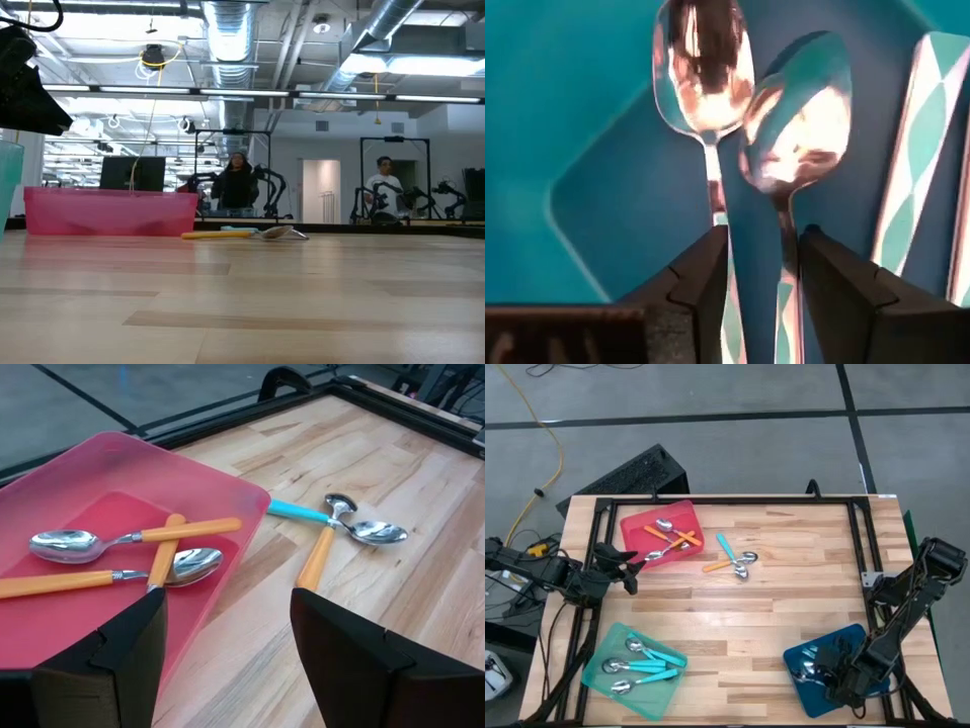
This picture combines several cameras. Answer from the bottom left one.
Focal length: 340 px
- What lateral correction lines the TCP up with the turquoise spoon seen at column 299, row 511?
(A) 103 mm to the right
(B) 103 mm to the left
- (A) 103 mm to the right
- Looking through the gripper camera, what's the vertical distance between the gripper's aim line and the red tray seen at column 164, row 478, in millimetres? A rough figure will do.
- 2 mm up
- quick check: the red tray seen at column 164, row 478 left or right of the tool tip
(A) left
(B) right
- (A) left
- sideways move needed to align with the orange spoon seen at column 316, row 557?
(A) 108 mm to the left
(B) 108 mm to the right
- (B) 108 mm to the right
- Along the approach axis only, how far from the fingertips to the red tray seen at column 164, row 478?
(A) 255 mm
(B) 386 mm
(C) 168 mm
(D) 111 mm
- (A) 255 mm
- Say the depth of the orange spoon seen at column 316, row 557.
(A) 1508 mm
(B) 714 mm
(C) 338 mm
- (C) 338 mm
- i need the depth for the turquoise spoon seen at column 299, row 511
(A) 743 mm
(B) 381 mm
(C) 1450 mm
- (B) 381 mm
